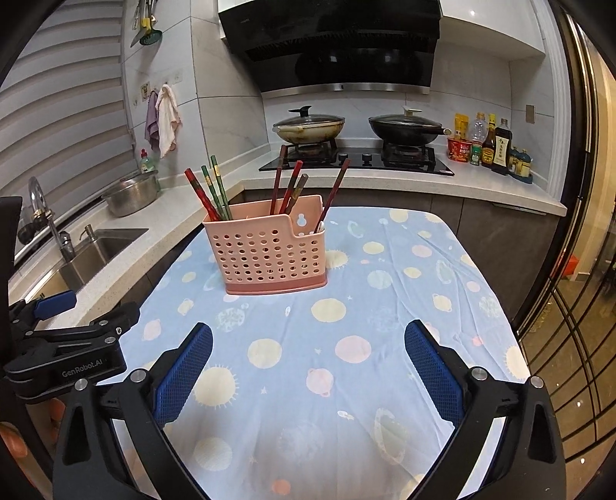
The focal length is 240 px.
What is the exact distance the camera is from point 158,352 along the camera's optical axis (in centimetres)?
30.8

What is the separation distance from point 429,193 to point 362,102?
0.711m

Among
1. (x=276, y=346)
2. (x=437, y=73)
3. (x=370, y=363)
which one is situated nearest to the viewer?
(x=370, y=363)

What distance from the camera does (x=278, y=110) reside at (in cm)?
117.6

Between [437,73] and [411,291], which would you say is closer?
[411,291]

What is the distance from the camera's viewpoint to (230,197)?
0.777 metres

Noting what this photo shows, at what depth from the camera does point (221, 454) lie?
18.9 cm

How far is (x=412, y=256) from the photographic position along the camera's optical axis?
1.528 feet

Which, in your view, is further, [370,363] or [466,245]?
[466,245]

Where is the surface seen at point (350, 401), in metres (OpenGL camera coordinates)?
(0.049, -0.171, -0.245)

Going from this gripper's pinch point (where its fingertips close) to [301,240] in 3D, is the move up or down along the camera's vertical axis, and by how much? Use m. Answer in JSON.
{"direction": "up", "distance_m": 0.064}

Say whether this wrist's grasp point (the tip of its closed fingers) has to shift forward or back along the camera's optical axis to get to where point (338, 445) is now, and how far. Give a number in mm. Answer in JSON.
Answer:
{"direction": "forward", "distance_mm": 70}

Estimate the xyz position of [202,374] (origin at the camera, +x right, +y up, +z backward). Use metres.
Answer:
(-0.150, -0.163, -0.282)

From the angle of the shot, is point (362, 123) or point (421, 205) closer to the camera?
point (421, 205)

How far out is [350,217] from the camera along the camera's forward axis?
594 millimetres

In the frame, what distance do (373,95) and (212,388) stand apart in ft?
4.427

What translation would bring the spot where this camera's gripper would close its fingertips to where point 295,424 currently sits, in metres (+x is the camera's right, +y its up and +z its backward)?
(-0.017, -0.154, -0.095)

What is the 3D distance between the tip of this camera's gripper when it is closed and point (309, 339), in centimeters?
21.4

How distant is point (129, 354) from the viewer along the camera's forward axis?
29.9cm

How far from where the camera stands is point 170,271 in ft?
1.595

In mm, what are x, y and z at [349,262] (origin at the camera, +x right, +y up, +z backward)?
(78, -7, -469)

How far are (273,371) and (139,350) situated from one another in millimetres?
244

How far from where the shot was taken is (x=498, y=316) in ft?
1.007

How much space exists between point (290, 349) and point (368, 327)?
118 mm

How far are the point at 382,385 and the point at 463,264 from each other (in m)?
0.320

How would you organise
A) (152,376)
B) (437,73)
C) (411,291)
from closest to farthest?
(152,376) < (411,291) < (437,73)
